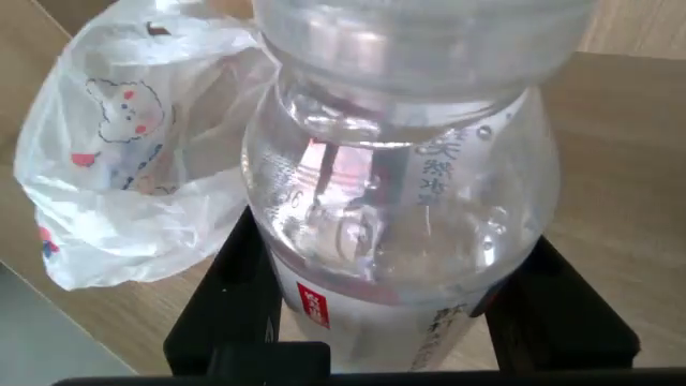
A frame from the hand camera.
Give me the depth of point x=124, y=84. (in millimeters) 414 mm
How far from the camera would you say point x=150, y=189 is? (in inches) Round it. 16 in
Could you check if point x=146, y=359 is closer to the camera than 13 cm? no
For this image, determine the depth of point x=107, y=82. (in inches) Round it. 16 in
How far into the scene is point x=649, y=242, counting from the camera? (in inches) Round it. 10 in
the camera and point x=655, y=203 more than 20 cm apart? yes
